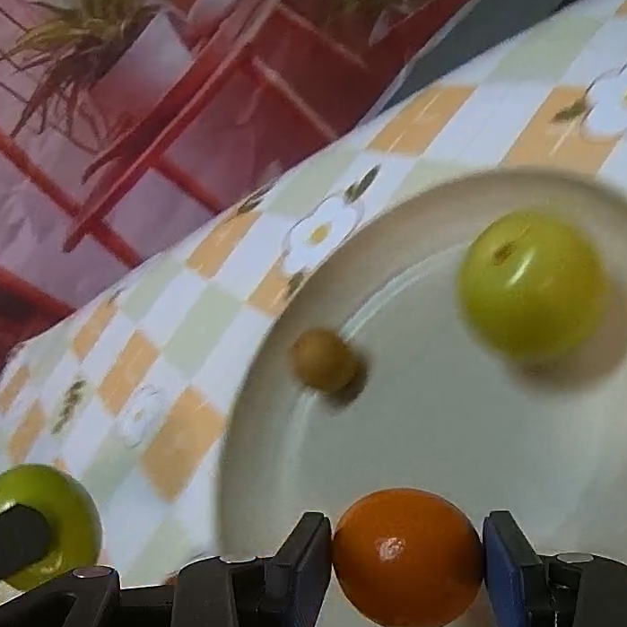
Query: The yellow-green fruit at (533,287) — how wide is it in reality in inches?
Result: Roughly 1.9 inches.
